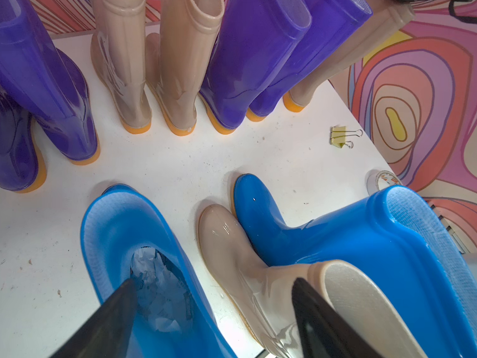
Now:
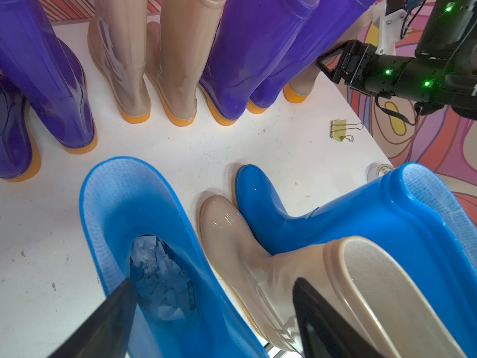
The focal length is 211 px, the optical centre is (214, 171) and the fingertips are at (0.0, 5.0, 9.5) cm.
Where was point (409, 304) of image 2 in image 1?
[389, 323]
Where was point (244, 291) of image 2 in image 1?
[241, 299]
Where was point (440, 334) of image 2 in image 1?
[417, 353]
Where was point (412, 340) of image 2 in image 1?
[391, 357]
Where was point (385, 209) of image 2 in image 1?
[369, 229]
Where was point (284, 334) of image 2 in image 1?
[278, 343]
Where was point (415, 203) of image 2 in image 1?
[397, 225]
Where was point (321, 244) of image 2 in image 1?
[308, 262]
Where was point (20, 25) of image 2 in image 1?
[25, 60]
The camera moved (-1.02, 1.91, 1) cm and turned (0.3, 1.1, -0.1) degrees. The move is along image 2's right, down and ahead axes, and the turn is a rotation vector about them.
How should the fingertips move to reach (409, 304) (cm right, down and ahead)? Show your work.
Match in image 1: (389, 323)
Lens distortion: small
With the camera's turn undone = (389, 323) rotated by (-0.3, -1.1, 0.1) degrees = (383, 323)
Disparity in x = 383 - 409 = -26 px
Pixels from centre = 383 - 214 = 169 px
Depth = (focal length * move right - pixels from centre * move ahead) / disparity = (211 * (-1.02) - 169 * 1) / (-26) = (-215.22 - 169) / (-26) = -384.22 / (-26) = 14.8 cm
Right of the camera ≈ 13.7 cm
Down from the camera ≈ 8.7 cm
Offset = (right, down, depth) - fingertips = (13.7, 8.7, 14.8) - (0.0, 5.0, 9.5) = (13.7, 3.7, 5.3) cm
Would closing now pinch that exact spot? no
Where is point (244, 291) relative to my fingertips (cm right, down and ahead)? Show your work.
Match in image 1: (241, 299)
Lens distortion: small
With the camera's turn undone = (241, 299) rotated by (-0.3, -1.1, 0.1) degrees = (237, 300)
Disparity in y = 300 - 291 = 9 px, too small to triangulate
Depth ≈ 31.7 cm
Right of the camera ≈ 4.6 cm
Down from the camera ≈ 16.8 cm
Offset = (right, down, depth) - fingertips = (4.6, 16.8, 31.7) - (0.0, 5.0, 9.5) = (4.6, 11.8, 22.2) cm
Would closing now pinch that exact spot? no
